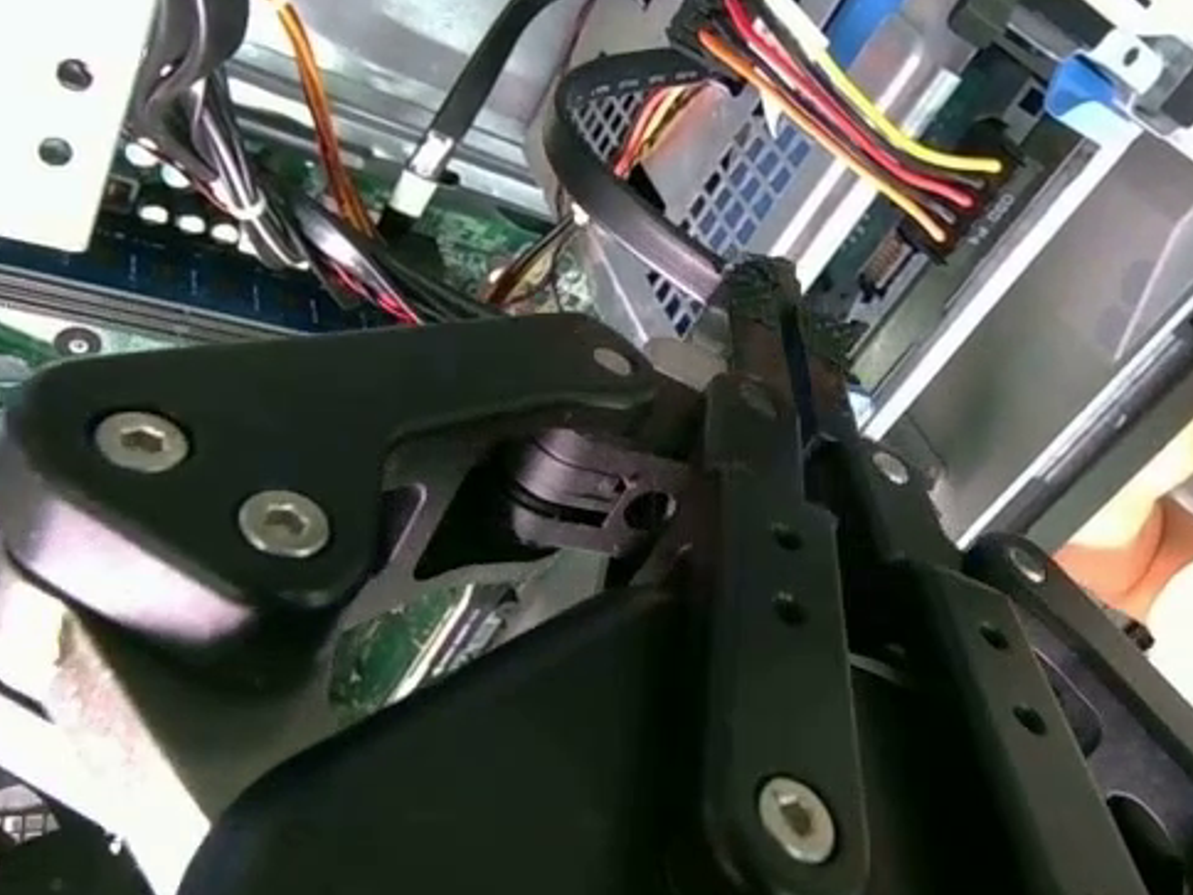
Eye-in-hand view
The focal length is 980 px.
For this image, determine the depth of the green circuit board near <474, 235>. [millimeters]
~311 mm.
